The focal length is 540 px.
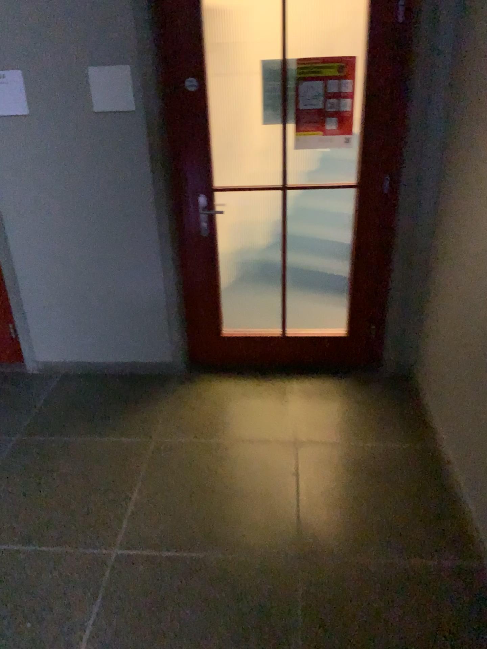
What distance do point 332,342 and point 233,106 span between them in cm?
185

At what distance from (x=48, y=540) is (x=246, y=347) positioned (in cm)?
155

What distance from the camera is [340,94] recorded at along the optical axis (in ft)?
8.60

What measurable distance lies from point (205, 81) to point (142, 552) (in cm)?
239

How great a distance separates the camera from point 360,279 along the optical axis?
305cm

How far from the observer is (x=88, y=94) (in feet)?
8.68

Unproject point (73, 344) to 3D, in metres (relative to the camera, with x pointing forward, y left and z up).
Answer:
(3.31, 1.03, -0.17)

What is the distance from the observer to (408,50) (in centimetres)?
252

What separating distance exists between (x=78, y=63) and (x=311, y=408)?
2.10 m

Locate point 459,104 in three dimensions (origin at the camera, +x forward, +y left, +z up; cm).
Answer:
(222, -89, 88)

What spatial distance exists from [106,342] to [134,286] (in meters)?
0.43

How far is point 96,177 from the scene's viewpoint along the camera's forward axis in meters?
2.83

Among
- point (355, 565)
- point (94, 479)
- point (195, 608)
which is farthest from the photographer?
point (94, 479)

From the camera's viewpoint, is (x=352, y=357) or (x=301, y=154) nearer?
(x=301, y=154)

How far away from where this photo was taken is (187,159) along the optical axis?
9.22 ft

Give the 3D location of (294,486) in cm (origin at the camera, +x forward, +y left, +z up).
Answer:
(241, -23, -76)

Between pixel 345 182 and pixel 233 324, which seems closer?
pixel 345 182

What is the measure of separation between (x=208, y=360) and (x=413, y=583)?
1747mm

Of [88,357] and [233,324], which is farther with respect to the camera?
[233,324]

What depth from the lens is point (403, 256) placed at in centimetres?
292

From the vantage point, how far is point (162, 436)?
2766 millimetres

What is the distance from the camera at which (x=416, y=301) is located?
2980mm

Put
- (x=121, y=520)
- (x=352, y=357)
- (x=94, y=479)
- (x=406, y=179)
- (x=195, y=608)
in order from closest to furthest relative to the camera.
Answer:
(x=195, y=608) → (x=121, y=520) → (x=94, y=479) → (x=406, y=179) → (x=352, y=357)
